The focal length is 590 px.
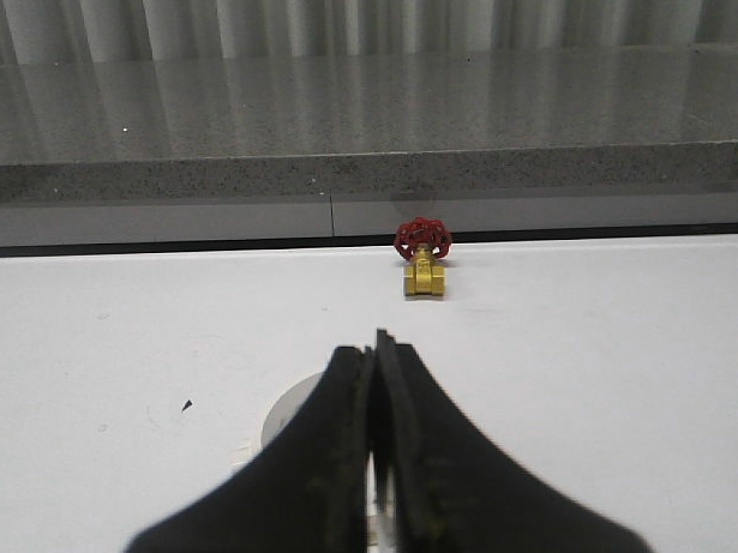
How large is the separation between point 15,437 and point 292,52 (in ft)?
2.729

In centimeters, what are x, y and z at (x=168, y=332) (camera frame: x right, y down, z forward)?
(-15.9, 4.5, 47.3)

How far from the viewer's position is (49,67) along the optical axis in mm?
1074

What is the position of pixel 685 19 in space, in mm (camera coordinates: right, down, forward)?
(542, -439, 993)

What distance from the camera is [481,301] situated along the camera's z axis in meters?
0.495

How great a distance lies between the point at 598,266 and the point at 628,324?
9.3 cm

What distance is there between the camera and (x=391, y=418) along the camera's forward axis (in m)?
0.094

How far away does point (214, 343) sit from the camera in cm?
45.8

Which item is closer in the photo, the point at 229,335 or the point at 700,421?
the point at 700,421

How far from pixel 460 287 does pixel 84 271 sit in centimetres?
35.8

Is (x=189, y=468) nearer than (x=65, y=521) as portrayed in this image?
No

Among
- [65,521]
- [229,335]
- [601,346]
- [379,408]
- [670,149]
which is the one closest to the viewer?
[379,408]

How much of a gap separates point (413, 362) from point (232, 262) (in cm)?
48.6

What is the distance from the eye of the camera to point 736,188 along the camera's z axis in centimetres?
56.5

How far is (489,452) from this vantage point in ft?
0.264

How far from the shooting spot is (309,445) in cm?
8.3

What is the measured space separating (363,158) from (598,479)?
13.30 inches

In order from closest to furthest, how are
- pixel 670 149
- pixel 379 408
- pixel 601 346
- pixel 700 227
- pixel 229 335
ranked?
pixel 379 408 → pixel 601 346 → pixel 229 335 → pixel 670 149 → pixel 700 227

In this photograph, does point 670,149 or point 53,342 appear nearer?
point 53,342

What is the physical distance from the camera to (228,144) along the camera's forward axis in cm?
58.3

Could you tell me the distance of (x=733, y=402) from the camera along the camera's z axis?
0.377 m

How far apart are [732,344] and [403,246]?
27.6cm

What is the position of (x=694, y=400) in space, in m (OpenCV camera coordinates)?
(0.207, 0.078, 0.381)
